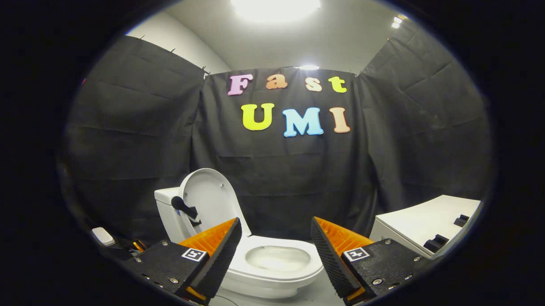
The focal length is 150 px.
point (323, 145) or point (353, 69) farther away: Point (353, 69).
camera-to-tank distance: 0.36 meters.
pixel of the toilet: (276, 260)
sensor-to-black wall at (285, 179) distance: 1.24 meters.
